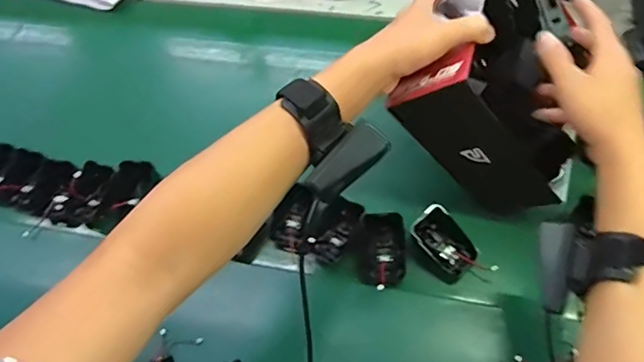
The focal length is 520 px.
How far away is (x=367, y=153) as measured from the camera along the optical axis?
1.309 feet

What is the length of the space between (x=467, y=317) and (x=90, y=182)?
18.42 inches

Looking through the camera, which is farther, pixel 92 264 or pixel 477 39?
pixel 477 39

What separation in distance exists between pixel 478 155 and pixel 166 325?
0.357 metres

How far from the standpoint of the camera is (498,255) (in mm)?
560

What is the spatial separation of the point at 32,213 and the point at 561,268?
58.7cm

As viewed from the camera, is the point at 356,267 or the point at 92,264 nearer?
the point at 92,264

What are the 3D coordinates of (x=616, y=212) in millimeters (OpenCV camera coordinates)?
(216, 23, 368)

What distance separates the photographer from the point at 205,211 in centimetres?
35.7

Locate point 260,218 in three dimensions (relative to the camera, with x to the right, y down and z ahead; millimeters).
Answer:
(-46, 28, 398)

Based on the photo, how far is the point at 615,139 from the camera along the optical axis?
0.387 m

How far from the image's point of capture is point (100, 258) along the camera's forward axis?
33.8 cm

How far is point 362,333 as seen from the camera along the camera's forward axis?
636mm

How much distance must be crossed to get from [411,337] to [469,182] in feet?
0.665

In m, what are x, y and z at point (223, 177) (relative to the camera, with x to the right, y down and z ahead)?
(-0.069, -0.003, 0.371)

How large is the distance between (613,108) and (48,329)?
1.380ft

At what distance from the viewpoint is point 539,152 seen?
497 millimetres

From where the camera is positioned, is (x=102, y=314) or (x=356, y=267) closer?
(x=102, y=314)

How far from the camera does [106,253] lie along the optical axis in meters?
0.340

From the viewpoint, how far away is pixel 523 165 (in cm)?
50.4

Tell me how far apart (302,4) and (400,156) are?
0.959ft

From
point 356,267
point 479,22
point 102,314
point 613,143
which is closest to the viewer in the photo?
point 102,314

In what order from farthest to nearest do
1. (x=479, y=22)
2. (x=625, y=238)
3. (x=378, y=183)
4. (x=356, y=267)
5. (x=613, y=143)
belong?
1. (x=378, y=183)
2. (x=356, y=267)
3. (x=479, y=22)
4. (x=613, y=143)
5. (x=625, y=238)
